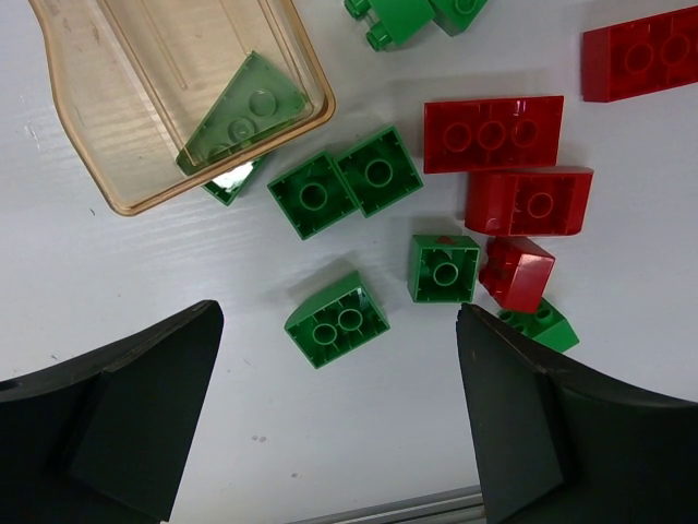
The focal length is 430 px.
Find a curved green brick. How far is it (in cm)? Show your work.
Location: (442, 261)
Opposite edges: (409, 269), (477, 269)
Size in the image = 477 - 409 = 68 px
Actual size ≈ 3.4 cm
Distance = focal length · actual size / size in the image = 430 · 3.4 / 68 = 21.5 cm
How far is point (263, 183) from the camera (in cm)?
21.8
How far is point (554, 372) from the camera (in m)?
0.08
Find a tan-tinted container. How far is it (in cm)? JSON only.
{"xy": [176, 92], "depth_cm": 19.9}
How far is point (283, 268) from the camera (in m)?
0.24
